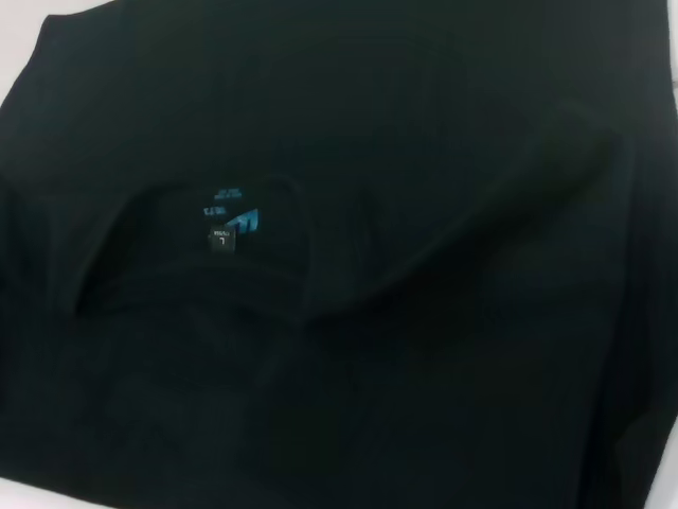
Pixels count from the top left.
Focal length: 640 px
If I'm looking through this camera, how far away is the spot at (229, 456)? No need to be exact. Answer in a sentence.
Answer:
The spot at (229, 456) has a depth from the camera of 28 cm.
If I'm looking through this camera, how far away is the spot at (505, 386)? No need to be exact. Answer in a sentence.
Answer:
The spot at (505, 386) has a depth from the camera of 25 cm.
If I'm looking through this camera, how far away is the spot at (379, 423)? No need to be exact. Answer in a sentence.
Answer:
The spot at (379, 423) has a depth from the camera of 26 cm.
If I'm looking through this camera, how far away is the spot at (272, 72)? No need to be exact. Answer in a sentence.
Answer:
The spot at (272, 72) has a depth from the camera of 44 cm.
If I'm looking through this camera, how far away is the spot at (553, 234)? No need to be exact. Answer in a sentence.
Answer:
The spot at (553, 234) has a depth from the camera of 28 cm.
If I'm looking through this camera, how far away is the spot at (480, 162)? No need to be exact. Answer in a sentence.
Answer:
The spot at (480, 162) has a depth from the camera of 32 cm.
